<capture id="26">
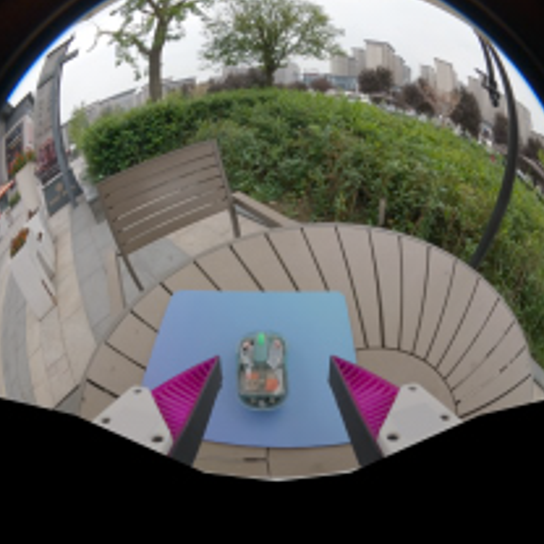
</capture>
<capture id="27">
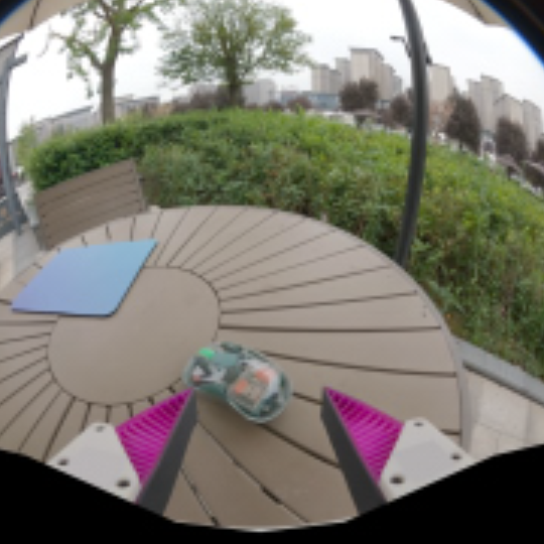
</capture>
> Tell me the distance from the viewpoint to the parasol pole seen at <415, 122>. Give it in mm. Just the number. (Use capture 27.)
577
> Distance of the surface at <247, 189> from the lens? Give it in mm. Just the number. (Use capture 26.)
2100
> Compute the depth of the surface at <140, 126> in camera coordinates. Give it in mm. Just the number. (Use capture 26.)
2115
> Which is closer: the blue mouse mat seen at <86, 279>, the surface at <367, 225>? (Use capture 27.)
blue mouse mat seen at <86, 279>
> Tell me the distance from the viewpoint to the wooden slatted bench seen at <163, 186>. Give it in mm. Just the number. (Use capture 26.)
702
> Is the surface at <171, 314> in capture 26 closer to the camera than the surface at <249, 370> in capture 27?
No
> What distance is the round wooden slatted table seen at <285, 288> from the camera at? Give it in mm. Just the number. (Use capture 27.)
349
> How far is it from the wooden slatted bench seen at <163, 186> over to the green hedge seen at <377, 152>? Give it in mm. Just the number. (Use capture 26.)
1525
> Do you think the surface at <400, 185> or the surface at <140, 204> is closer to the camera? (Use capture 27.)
surface at <140, 204>
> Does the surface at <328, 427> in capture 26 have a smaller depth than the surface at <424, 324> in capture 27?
Yes
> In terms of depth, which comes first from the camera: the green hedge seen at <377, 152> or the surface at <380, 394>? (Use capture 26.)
surface at <380, 394>
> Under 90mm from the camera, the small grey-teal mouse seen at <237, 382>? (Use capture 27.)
No
